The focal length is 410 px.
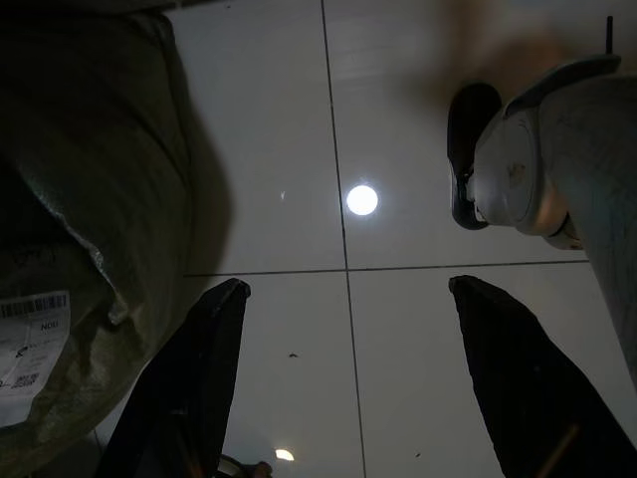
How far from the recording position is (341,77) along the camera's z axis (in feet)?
1.81

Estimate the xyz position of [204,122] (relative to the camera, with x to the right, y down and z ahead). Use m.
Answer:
(-0.165, -0.161, 0.564)

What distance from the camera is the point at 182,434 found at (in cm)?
6.7

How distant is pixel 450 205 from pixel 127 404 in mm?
560

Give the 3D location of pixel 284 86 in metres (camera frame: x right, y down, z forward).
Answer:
(-0.054, -0.209, 0.557)

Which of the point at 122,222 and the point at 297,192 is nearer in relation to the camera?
the point at 122,222

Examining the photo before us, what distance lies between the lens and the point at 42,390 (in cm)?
32.6

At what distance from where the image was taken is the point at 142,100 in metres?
0.45

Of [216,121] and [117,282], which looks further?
[216,121]

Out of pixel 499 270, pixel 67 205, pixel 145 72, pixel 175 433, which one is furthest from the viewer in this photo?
pixel 499 270

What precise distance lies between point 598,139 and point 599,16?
1.493 feet

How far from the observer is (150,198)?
1.370ft

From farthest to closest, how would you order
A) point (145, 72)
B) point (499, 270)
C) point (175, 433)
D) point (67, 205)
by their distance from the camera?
1. point (499, 270)
2. point (145, 72)
3. point (67, 205)
4. point (175, 433)

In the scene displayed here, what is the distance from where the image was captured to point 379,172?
0.58 m

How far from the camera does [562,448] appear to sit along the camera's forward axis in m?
0.07

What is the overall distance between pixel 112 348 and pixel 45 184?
153 mm

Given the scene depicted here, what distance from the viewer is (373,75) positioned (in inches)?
21.45

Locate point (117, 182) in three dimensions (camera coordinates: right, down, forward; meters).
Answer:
(-0.188, -0.051, 0.371)

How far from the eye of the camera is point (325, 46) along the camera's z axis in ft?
1.78

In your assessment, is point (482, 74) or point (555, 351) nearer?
point (555, 351)

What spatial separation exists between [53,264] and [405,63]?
1.516 feet

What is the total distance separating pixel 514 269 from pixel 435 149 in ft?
0.68

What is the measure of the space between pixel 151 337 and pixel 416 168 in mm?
399
